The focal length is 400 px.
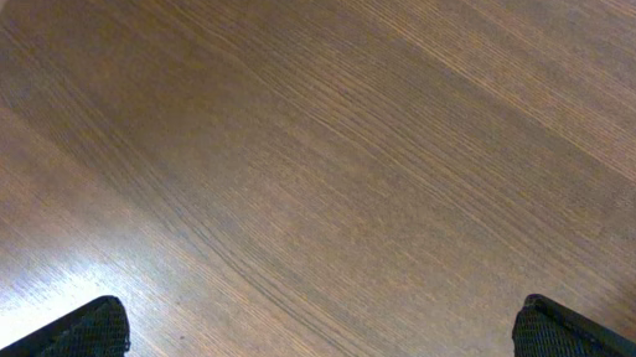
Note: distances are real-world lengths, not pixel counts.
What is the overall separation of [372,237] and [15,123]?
38.9cm

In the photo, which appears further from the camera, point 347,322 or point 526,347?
point 347,322

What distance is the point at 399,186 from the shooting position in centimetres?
36.1

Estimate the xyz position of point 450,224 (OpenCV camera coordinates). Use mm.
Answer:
(117, 41, 352)

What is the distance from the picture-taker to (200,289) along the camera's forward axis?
386mm

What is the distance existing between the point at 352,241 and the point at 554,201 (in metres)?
0.178

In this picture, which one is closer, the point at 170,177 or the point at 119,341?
the point at 119,341

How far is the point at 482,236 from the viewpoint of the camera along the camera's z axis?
1.138ft

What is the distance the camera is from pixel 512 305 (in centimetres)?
34.0

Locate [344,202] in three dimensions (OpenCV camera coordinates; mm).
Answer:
(24, 22, 368)

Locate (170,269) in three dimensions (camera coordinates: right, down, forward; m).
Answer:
(-0.142, 0.088, 0.392)

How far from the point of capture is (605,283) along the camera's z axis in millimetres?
329

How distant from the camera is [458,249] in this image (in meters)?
0.350

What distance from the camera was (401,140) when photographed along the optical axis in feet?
1.188

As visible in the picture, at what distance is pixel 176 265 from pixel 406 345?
0.226m

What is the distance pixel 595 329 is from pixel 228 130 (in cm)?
35.3

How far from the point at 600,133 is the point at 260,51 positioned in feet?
1.027

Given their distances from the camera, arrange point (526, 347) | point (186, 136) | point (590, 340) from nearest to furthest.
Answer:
point (590, 340) < point (526, 347) < point (186, 136)

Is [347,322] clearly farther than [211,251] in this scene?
No

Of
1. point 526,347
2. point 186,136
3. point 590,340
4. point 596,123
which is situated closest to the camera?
point 590,340

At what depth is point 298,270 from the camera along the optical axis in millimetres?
372

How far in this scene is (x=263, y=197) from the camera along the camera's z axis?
1.248ft

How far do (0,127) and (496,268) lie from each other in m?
0.515
